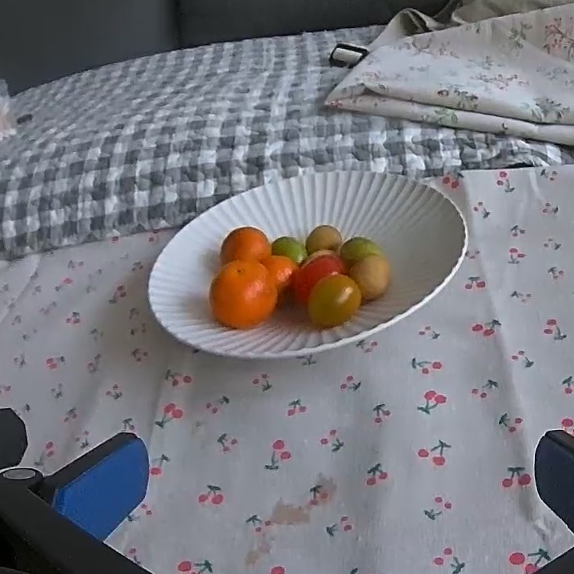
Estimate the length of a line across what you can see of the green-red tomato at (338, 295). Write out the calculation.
True size ~ 3.6 cm
Opposite edges: (313, 325), (353, 279)
Size in pixels = sqrt((353 - 313)**2 + (325 - 279)**2) = 61 px
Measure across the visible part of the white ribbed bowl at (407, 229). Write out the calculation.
True size ~ 21.4 cm
Opposite edges: (148, 301), (466, 229)
Size in pixels = sqrt((466 - 148)**2 + (301 - 229)**2) = 326 px
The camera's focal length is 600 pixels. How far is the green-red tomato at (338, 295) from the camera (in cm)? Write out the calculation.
Depth = focal length * true size / size in pixels = 600 * 3.6 / 61 = 35.4 cm
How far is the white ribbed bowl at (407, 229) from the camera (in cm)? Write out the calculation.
Depth = focal length * true size / size in pixels = 600 * 21.4 / 326 = 39.4 cm
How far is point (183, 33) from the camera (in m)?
0.97
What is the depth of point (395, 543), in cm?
25.7
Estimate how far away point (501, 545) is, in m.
0.25
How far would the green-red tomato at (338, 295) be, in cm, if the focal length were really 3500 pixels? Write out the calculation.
Depth = focal length * true size / size in pixels = 3500 * 3.6 / 61 = 206.6 cm
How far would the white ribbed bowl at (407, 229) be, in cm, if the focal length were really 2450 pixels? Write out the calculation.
Depth = focal length * true size / size in pixels = 2450 * 21.4 / 326 = 160.8 cm
